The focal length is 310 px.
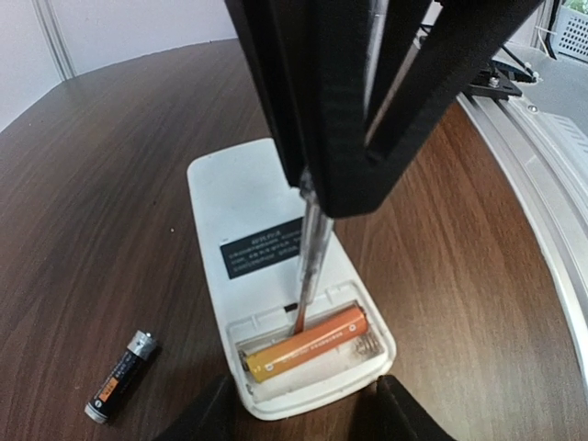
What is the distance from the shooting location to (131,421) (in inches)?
3.53

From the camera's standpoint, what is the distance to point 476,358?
0.323 feet

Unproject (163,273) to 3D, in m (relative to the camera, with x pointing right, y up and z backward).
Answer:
(-0.066, -0.021, -0.136)

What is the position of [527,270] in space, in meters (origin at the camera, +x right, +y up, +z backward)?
(0.109, -0.020, -0.121)

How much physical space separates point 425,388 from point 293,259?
69mm

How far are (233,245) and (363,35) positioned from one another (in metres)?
0.096

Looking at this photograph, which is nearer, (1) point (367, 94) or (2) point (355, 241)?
(1) point (367, 94)

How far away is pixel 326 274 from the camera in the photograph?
111 mm

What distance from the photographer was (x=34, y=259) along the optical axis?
148 millimetres

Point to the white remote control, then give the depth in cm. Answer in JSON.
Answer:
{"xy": [248, 197], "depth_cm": 13.7}

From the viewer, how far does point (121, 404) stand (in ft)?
0.308

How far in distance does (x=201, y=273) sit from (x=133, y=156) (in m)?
0.137

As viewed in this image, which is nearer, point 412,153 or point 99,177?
point 412,153

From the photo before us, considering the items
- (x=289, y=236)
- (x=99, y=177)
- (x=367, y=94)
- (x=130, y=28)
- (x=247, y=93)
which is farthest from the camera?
(x=130, y=28)

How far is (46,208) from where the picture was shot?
181mm

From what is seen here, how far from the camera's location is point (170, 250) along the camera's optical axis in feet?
0.477

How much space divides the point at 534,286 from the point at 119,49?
751 millimetres

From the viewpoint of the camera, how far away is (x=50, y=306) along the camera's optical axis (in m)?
0.124
